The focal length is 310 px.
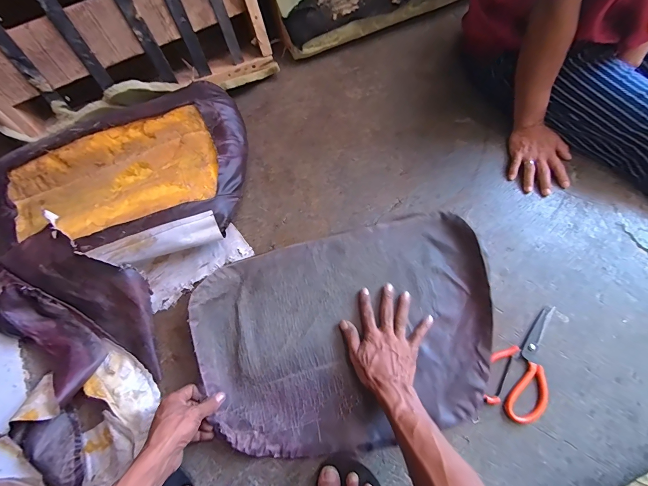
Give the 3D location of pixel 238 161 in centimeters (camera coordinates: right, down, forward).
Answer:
(-16.5, -15.7, 59.0)

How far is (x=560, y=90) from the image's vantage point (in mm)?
586

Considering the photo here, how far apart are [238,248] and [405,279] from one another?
0.32 m

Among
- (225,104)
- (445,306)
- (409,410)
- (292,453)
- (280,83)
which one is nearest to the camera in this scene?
(409,410)

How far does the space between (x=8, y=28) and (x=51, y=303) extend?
1.578 feet

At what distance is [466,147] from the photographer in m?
0.65

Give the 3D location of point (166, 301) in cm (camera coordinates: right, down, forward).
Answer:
(-29.7, 11.1, 57.5)

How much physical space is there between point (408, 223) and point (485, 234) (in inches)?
5.75

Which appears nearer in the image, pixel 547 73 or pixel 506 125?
pixel 547 73

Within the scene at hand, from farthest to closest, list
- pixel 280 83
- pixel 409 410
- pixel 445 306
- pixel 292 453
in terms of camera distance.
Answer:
pixel 280 83 → pixel 445 306 → pixel 292 453 → pixel 409 410

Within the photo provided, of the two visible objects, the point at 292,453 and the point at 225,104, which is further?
the point at 225,104

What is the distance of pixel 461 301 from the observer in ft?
1.80

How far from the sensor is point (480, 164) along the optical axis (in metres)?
0.64

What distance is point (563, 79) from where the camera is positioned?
0.57 meters

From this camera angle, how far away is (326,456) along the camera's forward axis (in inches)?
18.97

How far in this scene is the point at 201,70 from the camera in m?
0.69

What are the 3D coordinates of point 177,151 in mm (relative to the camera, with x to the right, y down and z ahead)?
(-284, -176, 591)

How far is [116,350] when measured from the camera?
550 millimetres

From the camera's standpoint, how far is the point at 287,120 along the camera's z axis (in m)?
0.69

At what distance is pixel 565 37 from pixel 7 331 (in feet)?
3.46

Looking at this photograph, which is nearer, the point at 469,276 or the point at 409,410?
the point at 409,410

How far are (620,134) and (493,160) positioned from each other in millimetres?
202

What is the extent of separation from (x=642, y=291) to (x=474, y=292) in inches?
11.58
